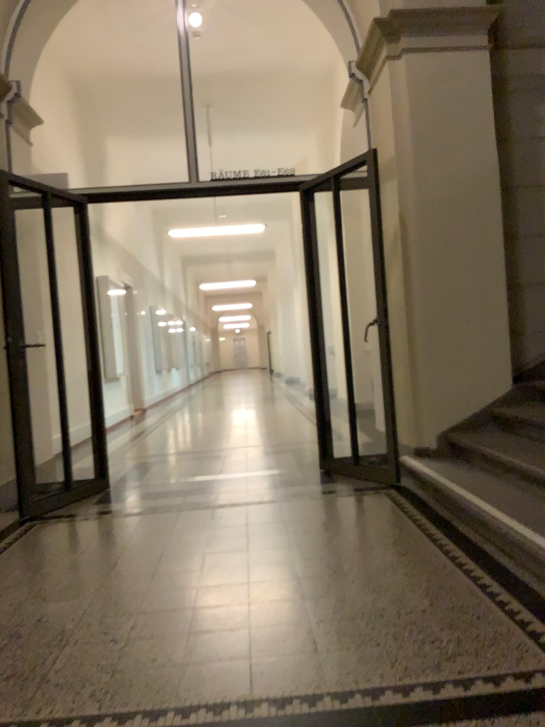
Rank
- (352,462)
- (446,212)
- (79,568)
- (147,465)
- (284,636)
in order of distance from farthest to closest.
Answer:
1. (147,465)
2. (352,462)
3. (446,212)
4. (79,568)
5. (284,636)

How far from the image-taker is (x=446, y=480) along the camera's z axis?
3.16 metres

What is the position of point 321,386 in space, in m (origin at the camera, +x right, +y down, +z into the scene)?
(0.35, 0.19, 4.58)

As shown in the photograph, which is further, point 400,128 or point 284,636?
point 400,128

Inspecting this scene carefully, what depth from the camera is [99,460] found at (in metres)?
4.11

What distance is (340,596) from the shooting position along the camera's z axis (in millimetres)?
2195

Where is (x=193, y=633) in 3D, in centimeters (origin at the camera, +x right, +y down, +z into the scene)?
(-26, 89, 198)

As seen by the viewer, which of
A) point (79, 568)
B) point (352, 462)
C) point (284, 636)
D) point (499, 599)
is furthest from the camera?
point (352, 462)

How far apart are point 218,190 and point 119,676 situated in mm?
3562

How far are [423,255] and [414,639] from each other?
272 centimetres

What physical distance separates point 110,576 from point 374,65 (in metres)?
3.65

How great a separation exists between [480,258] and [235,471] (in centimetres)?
225

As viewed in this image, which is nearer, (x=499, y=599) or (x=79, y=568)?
(x=499, y=599)

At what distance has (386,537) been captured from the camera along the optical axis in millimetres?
2832

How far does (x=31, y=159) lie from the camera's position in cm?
484

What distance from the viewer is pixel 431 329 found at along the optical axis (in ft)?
13.2

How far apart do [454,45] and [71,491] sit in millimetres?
3875

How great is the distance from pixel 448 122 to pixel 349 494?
249 centimetres

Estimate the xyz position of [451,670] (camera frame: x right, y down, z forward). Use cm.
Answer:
(48, 84, 165)

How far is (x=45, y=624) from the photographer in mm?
2145

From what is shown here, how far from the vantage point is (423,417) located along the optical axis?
4.07 metres

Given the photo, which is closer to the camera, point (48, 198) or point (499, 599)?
point (499, 599)

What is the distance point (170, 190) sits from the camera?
4559mm
